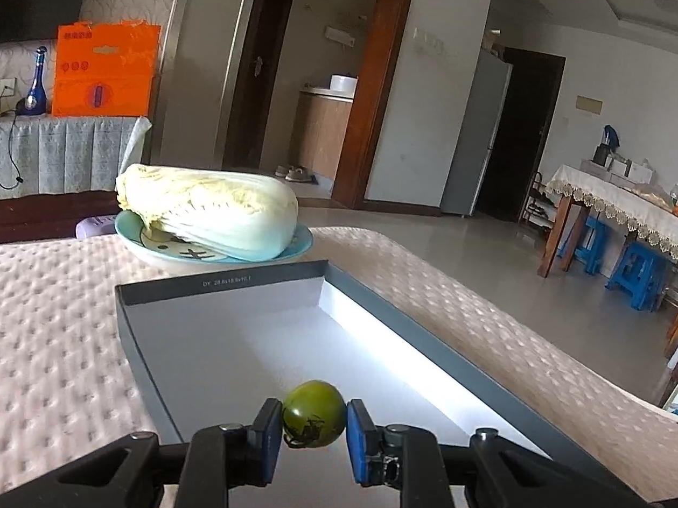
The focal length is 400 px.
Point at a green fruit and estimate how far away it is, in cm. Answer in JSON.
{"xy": [314, 408], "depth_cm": 14.3}
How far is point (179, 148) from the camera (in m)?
1.86
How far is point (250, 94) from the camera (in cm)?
300.6
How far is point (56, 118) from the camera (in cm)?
116.4
